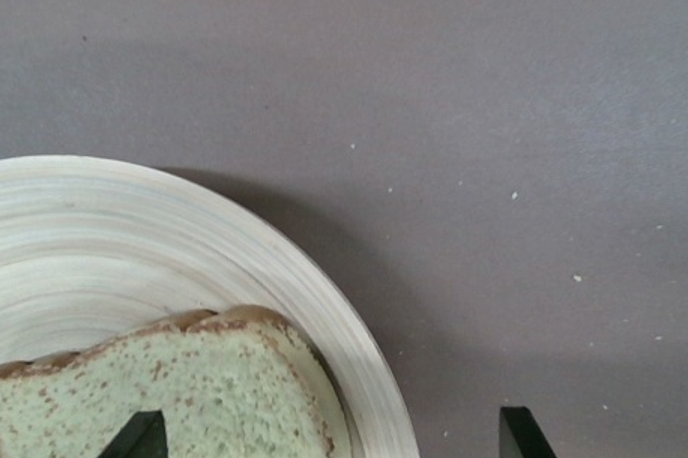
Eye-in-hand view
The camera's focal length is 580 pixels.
Query: To push the plate at (x=23, y=259) off the farther of the photo's left and right edges, which side of it do I poke, left or right?
Result: left
Query: Would turning the camera left swing it away from or toward the plate at (x=23, y=259)?
Result: toward
